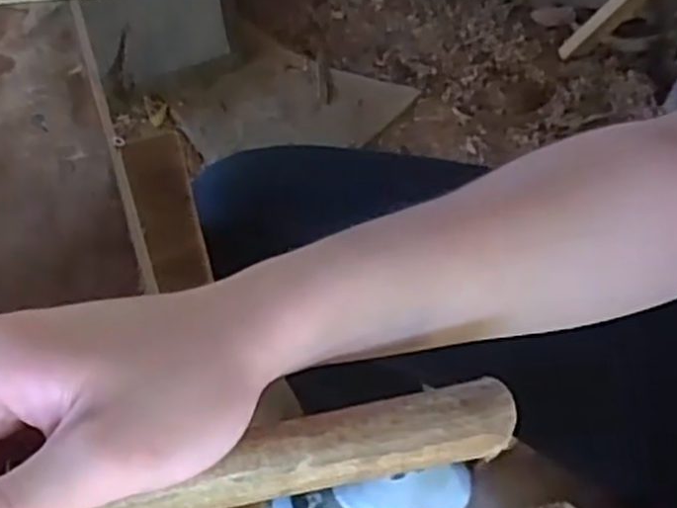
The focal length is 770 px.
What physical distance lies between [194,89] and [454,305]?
3.419 ft

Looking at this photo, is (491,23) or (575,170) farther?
(491,23)

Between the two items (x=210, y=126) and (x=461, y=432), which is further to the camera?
(x=210, y=126)

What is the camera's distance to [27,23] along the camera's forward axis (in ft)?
1.264

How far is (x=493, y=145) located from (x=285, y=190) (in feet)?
2.391

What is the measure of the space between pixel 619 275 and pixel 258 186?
271 mm

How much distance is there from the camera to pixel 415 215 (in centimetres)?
31.6

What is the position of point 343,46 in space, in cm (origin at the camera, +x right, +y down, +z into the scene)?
(0.7, -35.6, 131.3)

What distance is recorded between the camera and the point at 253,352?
25.2 cm

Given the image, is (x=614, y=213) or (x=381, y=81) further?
(x=381, y=81)

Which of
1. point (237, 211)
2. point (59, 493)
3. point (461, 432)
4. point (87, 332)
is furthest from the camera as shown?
point (237, 211)

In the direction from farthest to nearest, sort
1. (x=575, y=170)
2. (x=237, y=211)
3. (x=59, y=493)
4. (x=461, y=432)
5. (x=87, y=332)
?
1. (x=237, y=211)
2. (x=575, y=170)
3. (x=461, y=432)
4. (x=87, y=332)
5. (x=59, y=493)

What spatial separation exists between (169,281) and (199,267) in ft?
0.061

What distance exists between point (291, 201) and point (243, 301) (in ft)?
1.007

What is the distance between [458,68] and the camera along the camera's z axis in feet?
4.224

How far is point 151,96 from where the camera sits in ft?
4.168

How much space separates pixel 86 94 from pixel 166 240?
0.104 meters

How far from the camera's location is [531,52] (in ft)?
4.254

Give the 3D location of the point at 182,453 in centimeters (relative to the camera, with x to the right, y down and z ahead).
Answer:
(-4.6, 5.9, 22.8)

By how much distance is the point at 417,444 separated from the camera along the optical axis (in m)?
0.279

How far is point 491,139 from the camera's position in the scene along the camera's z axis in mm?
1233

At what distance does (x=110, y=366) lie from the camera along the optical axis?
229mm

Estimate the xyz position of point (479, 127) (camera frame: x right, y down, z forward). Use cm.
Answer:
(21.8, -20.1, 123.6)
